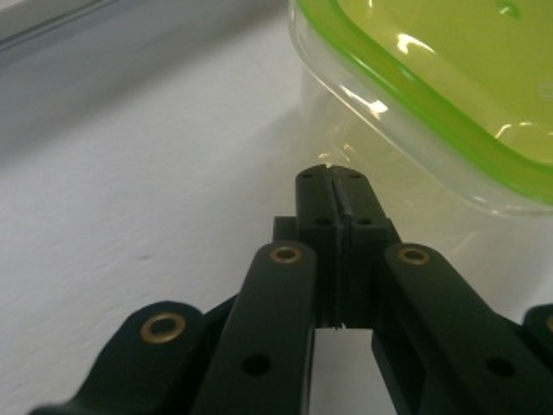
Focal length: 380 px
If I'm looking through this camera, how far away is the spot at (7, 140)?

125 millimeters.

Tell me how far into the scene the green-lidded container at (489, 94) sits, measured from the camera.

150 millimeters.

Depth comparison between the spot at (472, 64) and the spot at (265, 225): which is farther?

The spot at (472, 64).

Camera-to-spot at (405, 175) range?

128 millimeters.

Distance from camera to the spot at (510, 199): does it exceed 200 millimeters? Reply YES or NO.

NO.

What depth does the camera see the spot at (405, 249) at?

78 millimeters.

